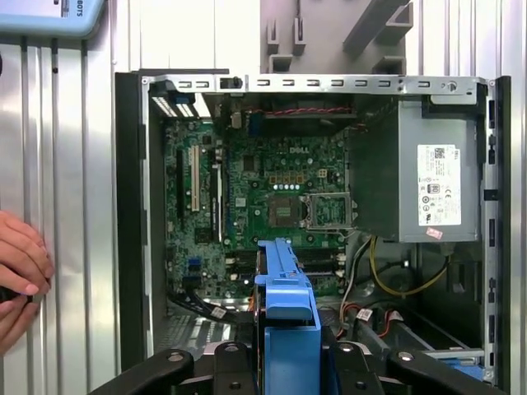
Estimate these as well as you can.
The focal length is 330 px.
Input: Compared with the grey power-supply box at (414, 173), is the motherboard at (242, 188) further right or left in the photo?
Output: Left
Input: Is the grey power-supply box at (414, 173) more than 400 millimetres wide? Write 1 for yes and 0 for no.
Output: 0
